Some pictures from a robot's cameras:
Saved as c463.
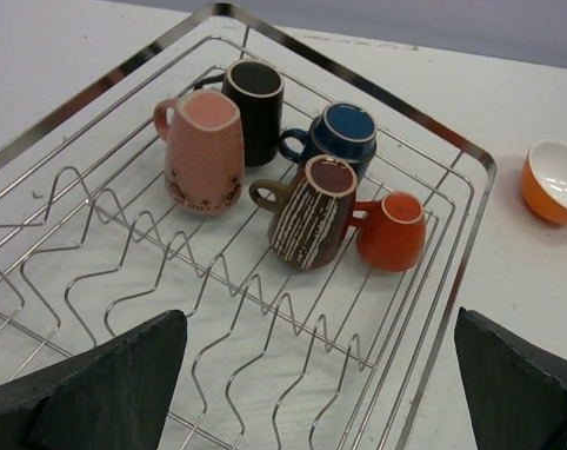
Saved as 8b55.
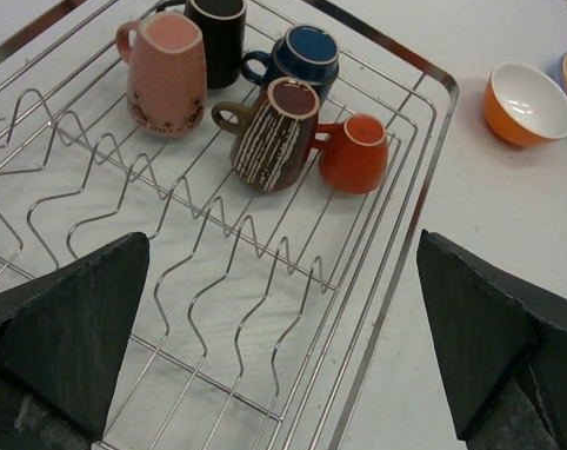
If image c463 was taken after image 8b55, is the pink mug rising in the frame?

No.

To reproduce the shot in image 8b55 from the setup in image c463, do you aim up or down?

Down.

